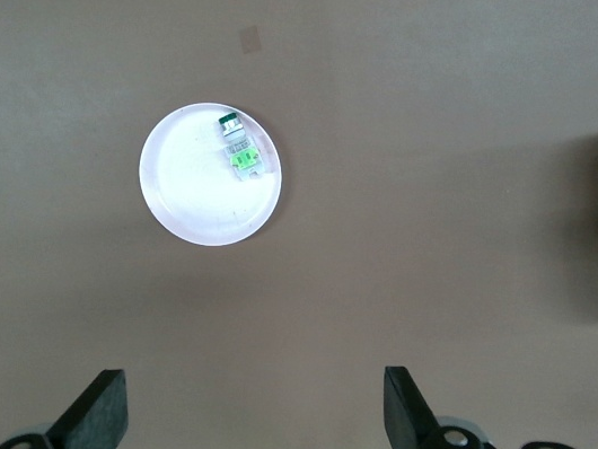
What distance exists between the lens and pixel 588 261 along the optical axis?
0.586 m

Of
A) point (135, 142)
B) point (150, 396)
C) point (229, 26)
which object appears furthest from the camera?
point (150, 396)

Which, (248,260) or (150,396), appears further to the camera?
(150,396)

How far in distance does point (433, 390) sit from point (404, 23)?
0.501 m

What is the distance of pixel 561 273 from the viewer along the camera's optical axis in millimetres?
591

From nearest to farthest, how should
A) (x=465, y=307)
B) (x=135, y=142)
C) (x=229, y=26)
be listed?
(x=229, y=26), (x=135, y=142), (x=465, y=307)

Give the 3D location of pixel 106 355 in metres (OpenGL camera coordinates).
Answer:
(-0.286, -0.195, -0.644)

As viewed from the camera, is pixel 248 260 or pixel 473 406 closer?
pixel 248 260

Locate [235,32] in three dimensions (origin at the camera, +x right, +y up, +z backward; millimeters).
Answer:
(-79, 239, -533)

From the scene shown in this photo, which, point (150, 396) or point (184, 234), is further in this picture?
point (150, 396)

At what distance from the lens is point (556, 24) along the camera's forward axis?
52.0 centimetres

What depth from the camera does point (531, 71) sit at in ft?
1.750

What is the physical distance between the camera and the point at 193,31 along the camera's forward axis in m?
0.534

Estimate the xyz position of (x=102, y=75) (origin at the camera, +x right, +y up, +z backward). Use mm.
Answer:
(-255, 193, -550)

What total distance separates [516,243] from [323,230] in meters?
0.255

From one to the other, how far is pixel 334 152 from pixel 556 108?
279 millimetres

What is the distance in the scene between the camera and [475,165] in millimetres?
562

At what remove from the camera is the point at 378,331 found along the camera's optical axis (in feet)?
2.032

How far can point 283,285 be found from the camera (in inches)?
23.95

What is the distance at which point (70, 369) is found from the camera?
2.137ft

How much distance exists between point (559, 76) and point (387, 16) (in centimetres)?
22.2

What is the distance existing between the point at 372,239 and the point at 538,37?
1.039 feet

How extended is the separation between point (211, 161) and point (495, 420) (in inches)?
21.55
